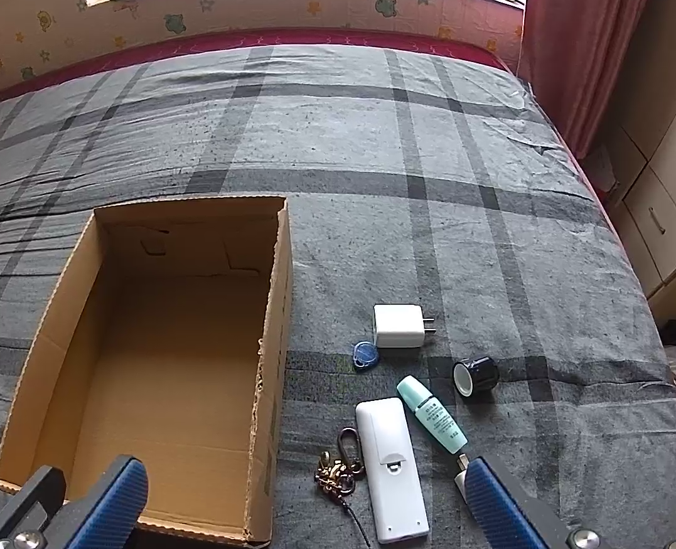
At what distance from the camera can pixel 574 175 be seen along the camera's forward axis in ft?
2.043

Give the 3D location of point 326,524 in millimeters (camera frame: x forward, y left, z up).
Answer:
(284, 7, -214)

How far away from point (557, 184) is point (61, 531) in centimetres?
74.3

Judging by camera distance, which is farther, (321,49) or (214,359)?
(321,49)

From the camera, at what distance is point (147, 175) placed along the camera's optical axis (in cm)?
56.8

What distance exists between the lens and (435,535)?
27.9cm

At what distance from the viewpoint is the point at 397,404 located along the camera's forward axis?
35.2 centimetres

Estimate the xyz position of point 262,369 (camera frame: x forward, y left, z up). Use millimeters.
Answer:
(256, 52, -65)

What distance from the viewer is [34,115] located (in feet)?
2.417

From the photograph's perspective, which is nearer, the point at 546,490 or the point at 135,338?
the point at 546,490

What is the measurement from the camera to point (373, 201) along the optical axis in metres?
0.536

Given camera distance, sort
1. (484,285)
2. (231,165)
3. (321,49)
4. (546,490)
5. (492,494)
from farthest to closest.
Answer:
1. (321,49)
2. (231,165)
3. (484,285)
4. (546,490)
5. (492,494)

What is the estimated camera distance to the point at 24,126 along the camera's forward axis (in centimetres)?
71.1

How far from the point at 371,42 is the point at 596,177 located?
937 millimetres

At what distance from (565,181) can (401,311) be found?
1.510 ft

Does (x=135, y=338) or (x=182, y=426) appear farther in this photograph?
(x=135, y=338)

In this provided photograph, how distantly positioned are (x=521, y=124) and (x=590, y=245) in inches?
13.29

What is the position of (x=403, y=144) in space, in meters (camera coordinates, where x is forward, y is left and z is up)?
(0.630, -0.112, 0.224)

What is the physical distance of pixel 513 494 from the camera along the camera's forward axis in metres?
0.082

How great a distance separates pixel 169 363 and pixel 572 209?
0.637 metres

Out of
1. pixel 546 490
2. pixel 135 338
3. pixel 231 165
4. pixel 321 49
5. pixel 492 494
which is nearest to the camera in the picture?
pixel 492 494

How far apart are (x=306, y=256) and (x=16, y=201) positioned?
1.953 ft

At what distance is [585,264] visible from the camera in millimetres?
489
